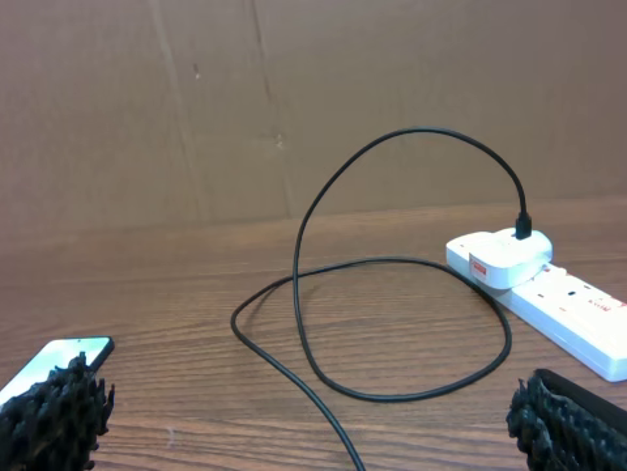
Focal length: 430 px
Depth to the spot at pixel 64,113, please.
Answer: 653 millimetres
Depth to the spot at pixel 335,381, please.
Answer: 343 millimetres
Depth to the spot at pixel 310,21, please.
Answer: 542 millimetres
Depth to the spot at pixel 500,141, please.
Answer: 564 millimetres
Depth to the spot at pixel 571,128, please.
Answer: 542 millimetres
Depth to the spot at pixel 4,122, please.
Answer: 677 millimetres
